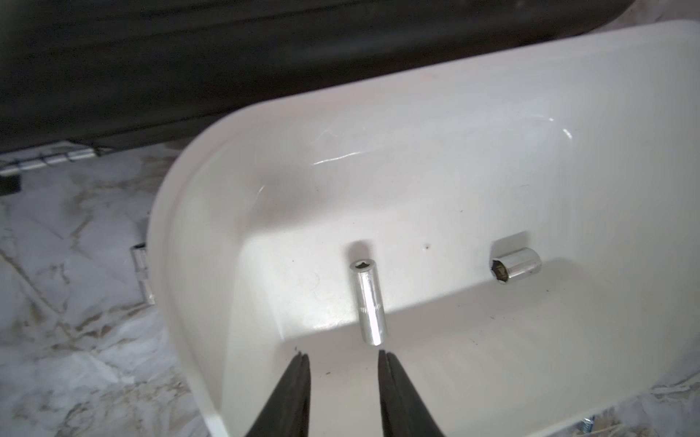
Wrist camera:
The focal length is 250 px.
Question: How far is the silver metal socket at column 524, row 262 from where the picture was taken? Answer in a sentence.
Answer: From where the picture was taken, the silver metal socket at column 524, row 262 is about 16.0 centimetres away.

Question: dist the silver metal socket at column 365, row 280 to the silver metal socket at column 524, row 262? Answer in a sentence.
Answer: The real-world distance between the silver metal socket at column 365, row 280 and the silver metal socket at column 524, row 262 is approximately 10.4 centimetres.

